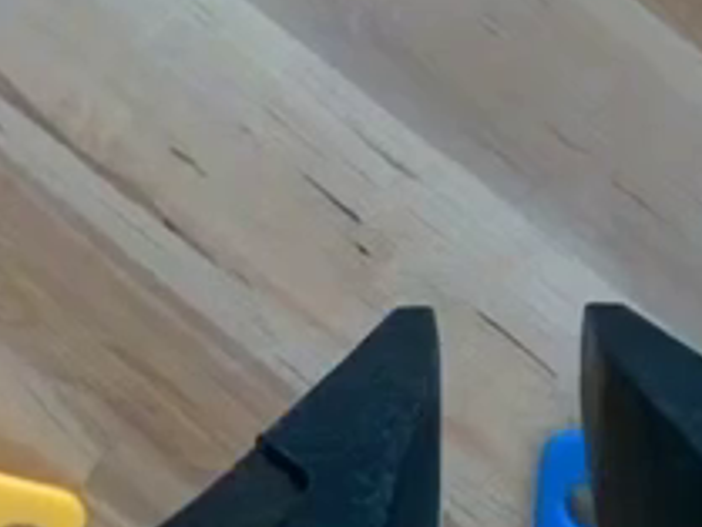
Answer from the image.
Camera-to-surface at <233, 21> range? about 20.3 centimeters
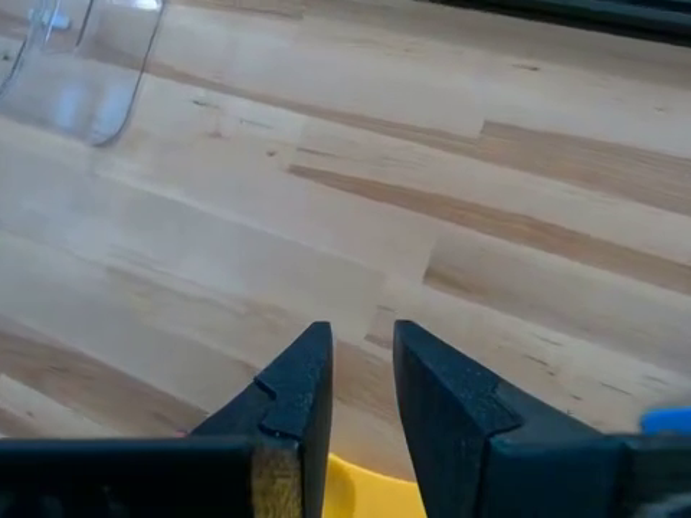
Camera-to-surface at <153, 272> range? about 34.4 centimeters
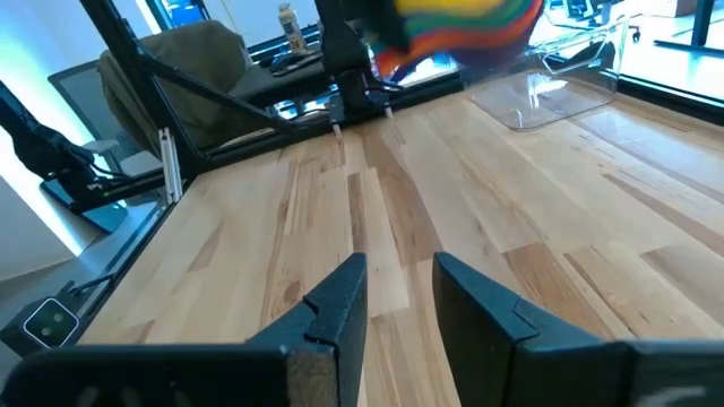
Camera-to-surface at <560, 280> range? about 28.1 centimeters
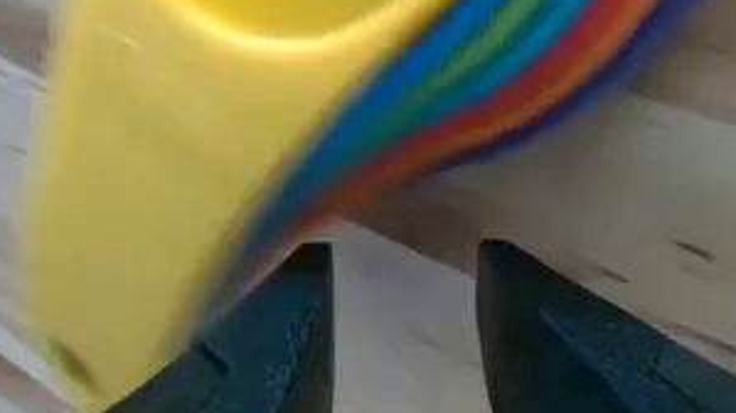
Camera-to-surface at <353, 33> range? about 8.5 centimeters
